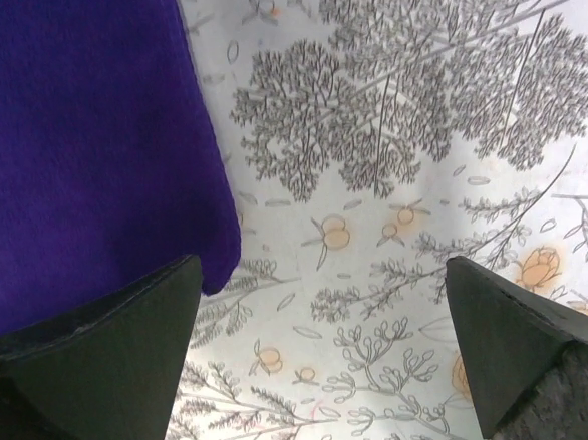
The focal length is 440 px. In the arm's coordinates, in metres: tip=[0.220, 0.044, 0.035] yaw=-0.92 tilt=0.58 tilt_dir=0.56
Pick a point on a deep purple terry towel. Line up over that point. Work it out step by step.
Deep purple terry towel: at (62, 188)
Going straight down, the gripper lands at: (318, 229)
Error right in the picture ≈ -0.100 m
Error up in the picture ≈ 0.021 m
Picture right, in the arm's axes = (cos(yaw), sin(yaw)) = (cos(-0.92), sin(-0.92)) = (0.606, -0.796)
Picture up, in the arm's axes = (-sin(yaw), cos(yaw)) = (0.796, 0.606)
Move = error right × picture right + error up × picture up = -0.100 × (0.606, -0.796) + 0.021 × (0.796, 0.606) = (-0.044, 0.092) m
Goal = tip + move = (0.220, 0.044) + (-0.044, 0.092) = (0.176, 0.136) m
Length of the move = √((-0.044)² + 0.092²) = 0.102 m
Lined up already (within 0.02 m)? 0.102 ≥ 0.02, so no
